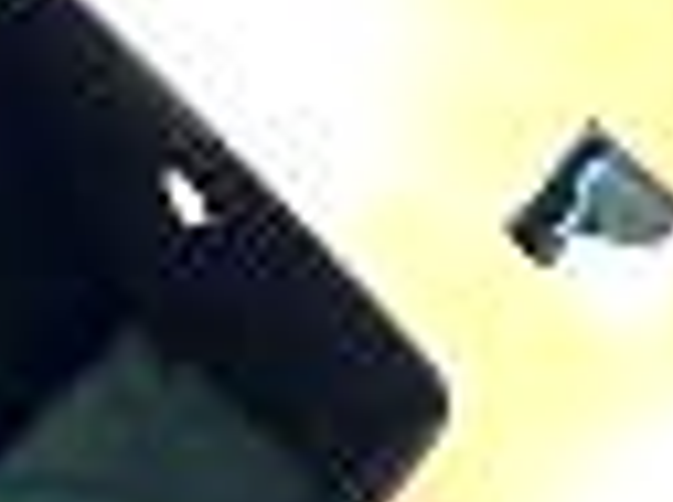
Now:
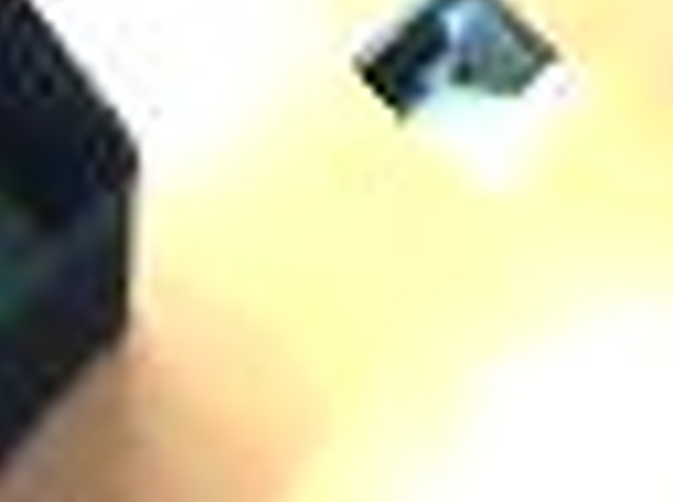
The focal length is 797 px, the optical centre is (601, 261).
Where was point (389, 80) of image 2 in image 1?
[535, 239]
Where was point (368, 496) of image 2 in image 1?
out of view
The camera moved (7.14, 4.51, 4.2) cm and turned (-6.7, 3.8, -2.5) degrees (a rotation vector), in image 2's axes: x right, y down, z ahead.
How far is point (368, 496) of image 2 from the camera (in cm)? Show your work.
Same point in image 1: out of view, so can't triangulate
Depth by eye ~ 52.0 cm
